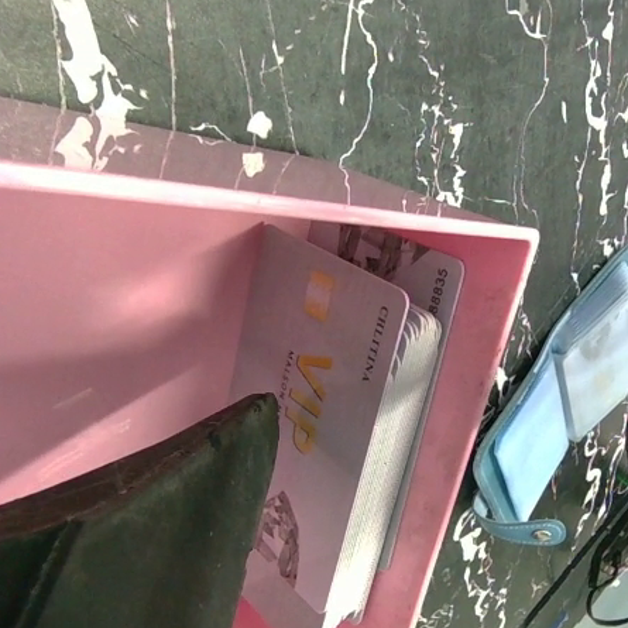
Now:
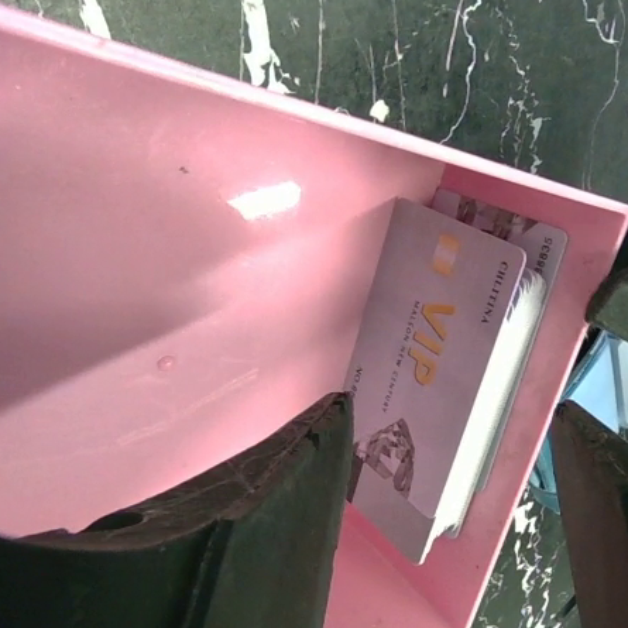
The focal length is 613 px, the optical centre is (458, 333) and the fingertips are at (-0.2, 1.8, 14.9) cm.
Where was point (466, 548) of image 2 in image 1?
out of view
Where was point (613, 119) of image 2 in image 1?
[544, 121]
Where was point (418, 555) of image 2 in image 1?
out of view
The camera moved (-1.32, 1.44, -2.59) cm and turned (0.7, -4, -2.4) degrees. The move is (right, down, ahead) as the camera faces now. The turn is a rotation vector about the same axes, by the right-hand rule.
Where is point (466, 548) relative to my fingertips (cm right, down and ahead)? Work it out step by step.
In image 1: out of view, so can't triangulate
Depth ≈ 19.2 cm
Right of the camera = (x - centre x) × depth / focal length = (466 - 458) × 19.2 / 613 = 0.3 cm
Down from the camera = (y - centre y) × depth / focal length = (548 - 333) × 19.2 / 613 = 6.7 cm
From the fingertips = (right, down, depth) - fingertips = (0.3, 6.7, 19.2) - (-0.2, 1.8, 14.9) = (0.5, 4.9, 4.3) cm
Would closing now pinch that exact spot? no
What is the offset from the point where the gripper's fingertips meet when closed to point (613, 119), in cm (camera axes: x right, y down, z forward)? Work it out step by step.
In image 1: (544, 121)
Lens distortion: small
Without the rotation = (544, 121) rotated by (-0.7, 4, 2.4) degrees = (596, 131)
Disparity in x = 596 - 613 = -17 px
Pixels from centre = 596 - 458 = 138 px
Depth = (focal length × move right - pixels from centre × move ahead) / disparity = (613 × (-1.32) - 138 × (-2.59)) / (-17) = (-809.16 - (-357.42)) / (-17) = -451.74 / (-17) = 26.6 cm
Right of the camera = (x - centre x) × depth / focal length = (613 - 458) × 26.6 / 613 = 6.7 cm
Down from the camera = (y - centre y) × depth / focal length = (119 - 333) × 26.6 / 613 = -9.3 cm
From the fingertips = (right, down, depth) - fingertips = (6.7, -9.3, 26.6) - (-0.2, 1.8, 14.9) = (6.9, -11.1, 11.7) cm
Would closing now pinch that exact spot? no
